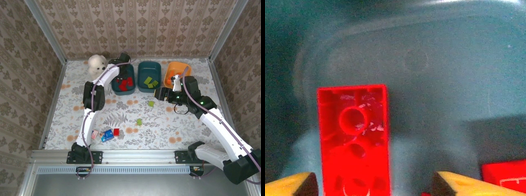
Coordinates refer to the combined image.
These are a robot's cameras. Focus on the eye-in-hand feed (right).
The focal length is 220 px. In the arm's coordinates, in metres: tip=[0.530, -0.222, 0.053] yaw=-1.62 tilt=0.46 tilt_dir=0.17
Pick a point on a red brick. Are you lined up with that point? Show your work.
Red brick: at (354, 153)
Going straight down, the gripper lands at: (376, 175)
Error right in the image ≈ -0.011 m
Error up in the image ≈ 0.009 m
Image right, in the arm's axes = (cos(yaw), sin(yaw)) = (cos(-1.62), sin(-1.62)) = (-0.049, -0.999)
Image up, in the arm's axes = (-sin(yaw), cos(yaw)) = (0.999, -0.049)
Move = error right * image right + error up * image up = -0.011 * (-0.049, -0.999) + 0.009 * (0.999, -0.049) = (0.010, 0.011) m
Goal = tip + move = (0.530, -0.222) + (0.010, 0.011) = (0.540, -0.211) m
Length of the move = sqrt(0.010^2 + 0.011^2) = 0.015 m
Lined up (within 0.02 m)? 0.015 < 0.02, so yes
